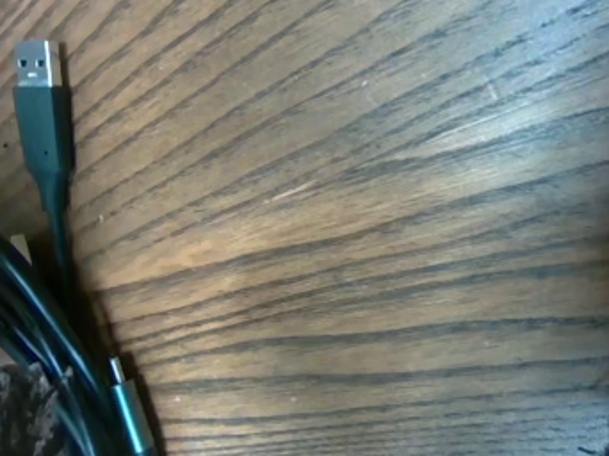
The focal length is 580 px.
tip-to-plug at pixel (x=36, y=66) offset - 84 millimetres left; 35 millimetres up; 90 millimetres forward.
